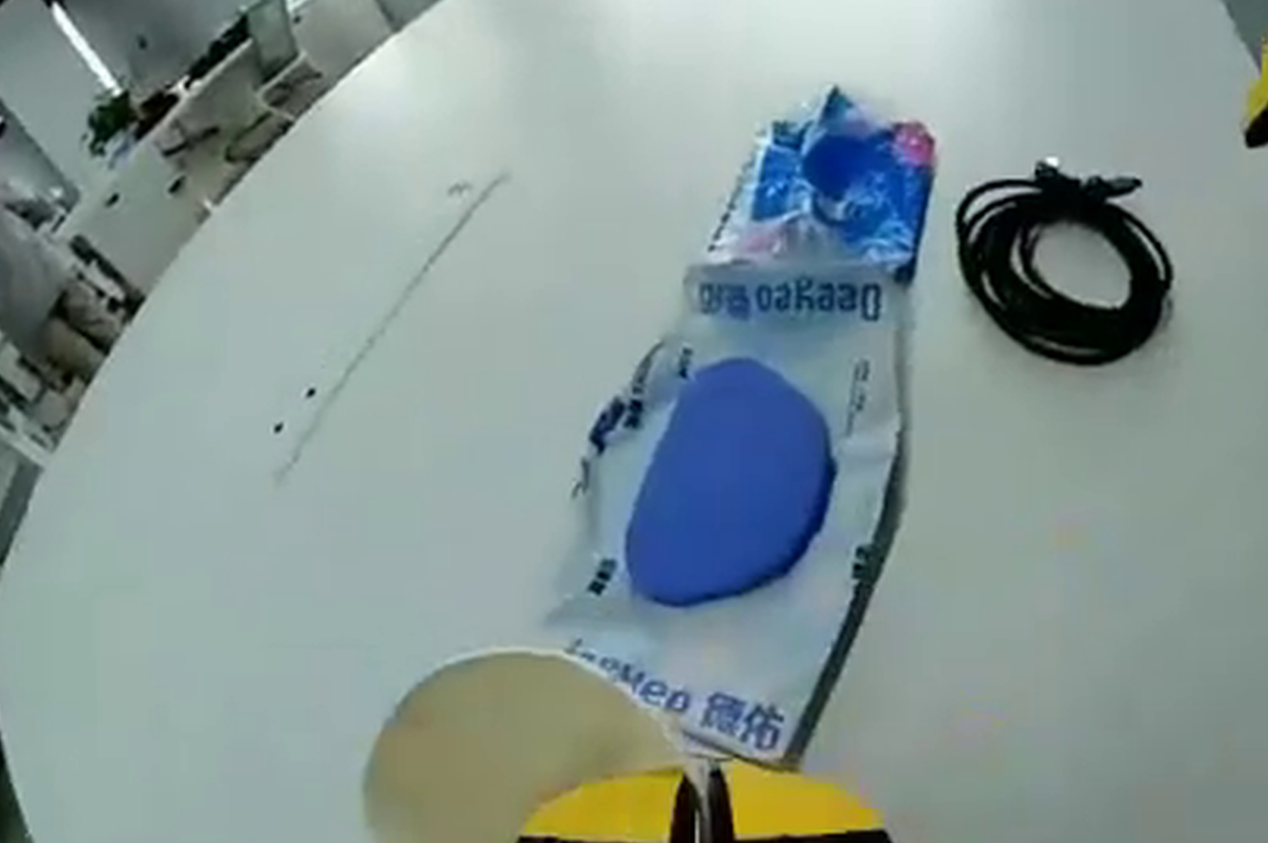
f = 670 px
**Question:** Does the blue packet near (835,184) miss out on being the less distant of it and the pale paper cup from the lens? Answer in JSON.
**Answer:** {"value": "yes"}

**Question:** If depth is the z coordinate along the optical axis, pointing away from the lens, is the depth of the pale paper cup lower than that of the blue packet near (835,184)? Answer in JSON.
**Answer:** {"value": "yes"}

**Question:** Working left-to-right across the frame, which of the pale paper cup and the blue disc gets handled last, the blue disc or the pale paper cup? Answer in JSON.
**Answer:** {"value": "the blue disc"}

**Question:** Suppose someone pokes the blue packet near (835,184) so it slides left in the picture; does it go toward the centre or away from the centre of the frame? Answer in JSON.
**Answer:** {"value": "toward the centre"}

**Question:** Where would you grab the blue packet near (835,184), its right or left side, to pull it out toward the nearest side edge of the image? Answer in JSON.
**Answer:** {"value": "right"}

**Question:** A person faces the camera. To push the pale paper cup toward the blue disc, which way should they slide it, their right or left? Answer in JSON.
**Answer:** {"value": "left"}

